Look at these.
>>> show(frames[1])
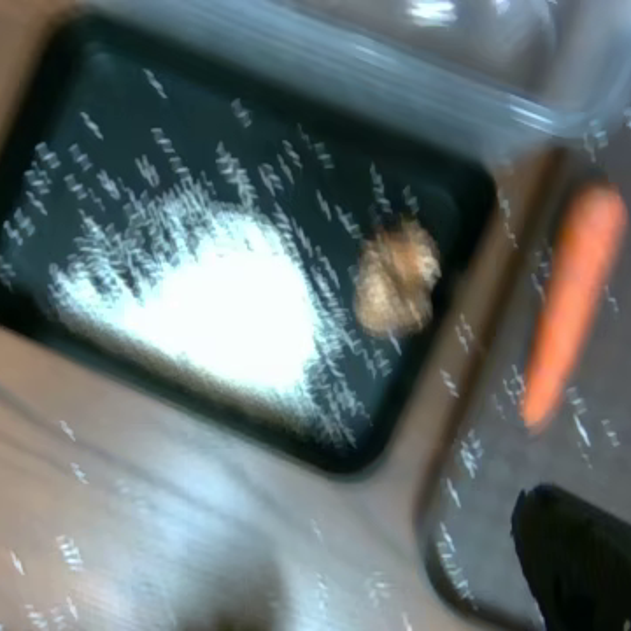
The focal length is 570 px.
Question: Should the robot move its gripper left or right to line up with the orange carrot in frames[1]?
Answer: right

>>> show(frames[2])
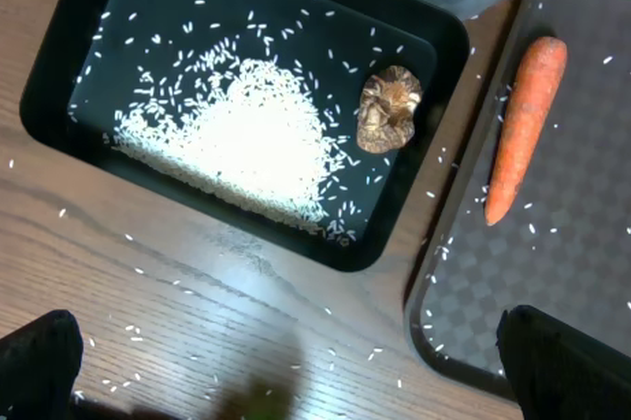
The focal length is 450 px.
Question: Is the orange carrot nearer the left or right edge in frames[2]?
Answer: right

